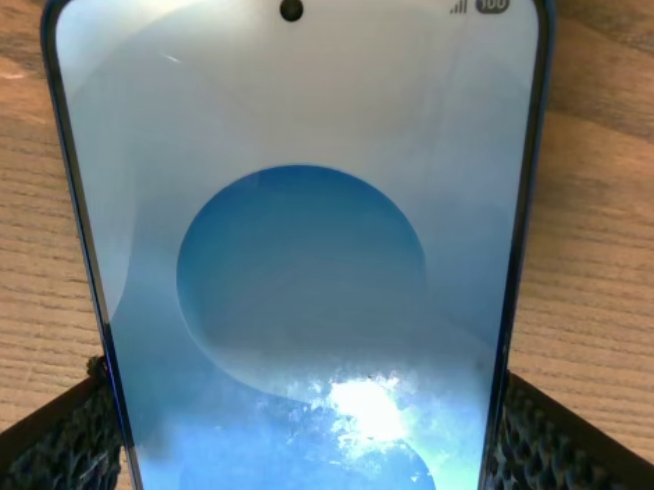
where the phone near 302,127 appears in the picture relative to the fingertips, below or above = above
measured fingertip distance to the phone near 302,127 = 5.7 centimetres
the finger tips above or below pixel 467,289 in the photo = below
